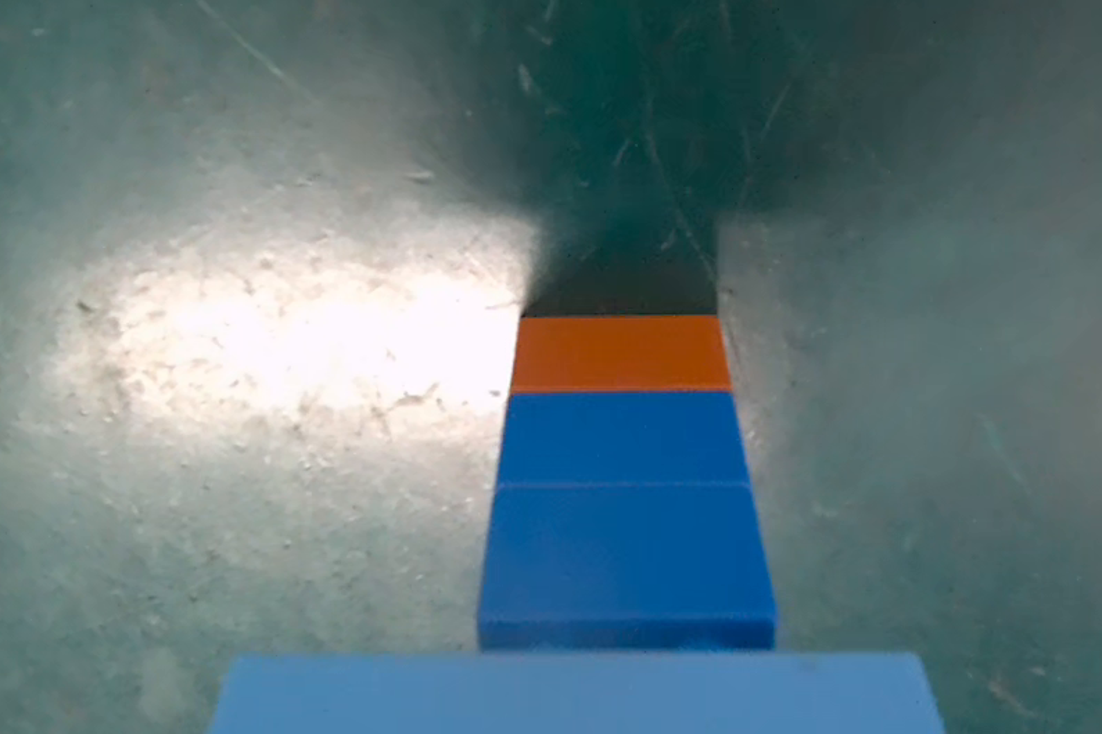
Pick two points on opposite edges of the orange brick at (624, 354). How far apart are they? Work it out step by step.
Real size ≈ 3.1 cm
Opposite edges: (515, 356), (724, 353)
Size in the image = √((724 − 515)² + (356 − 353)²) = 209 px
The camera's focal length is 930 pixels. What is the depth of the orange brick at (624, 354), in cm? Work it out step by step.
Depth = focal length × real size / size in the image = 930 × 3.1 / 209 = 13.8 cm
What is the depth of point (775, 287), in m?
0.15
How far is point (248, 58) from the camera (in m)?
0.14
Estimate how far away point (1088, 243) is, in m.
0.14
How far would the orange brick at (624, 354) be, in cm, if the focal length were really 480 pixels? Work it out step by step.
Depth = focal length × real size / size in the image = 480 × 3.1 / 209 = 7.1 cm
